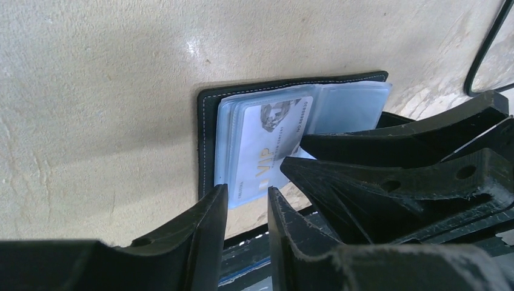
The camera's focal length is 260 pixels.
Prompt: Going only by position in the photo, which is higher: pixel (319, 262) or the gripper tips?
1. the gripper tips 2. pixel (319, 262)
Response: 1

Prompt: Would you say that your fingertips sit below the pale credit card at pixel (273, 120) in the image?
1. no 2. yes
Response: 2

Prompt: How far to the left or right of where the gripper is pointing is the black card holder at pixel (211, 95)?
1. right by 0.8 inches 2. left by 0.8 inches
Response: 2

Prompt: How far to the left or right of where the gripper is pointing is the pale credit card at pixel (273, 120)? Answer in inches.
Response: right by 0.6 inches

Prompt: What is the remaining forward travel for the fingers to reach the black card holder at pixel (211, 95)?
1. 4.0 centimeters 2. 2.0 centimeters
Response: 1

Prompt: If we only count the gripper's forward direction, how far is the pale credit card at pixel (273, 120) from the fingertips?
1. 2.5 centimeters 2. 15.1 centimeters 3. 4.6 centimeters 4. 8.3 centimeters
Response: 3

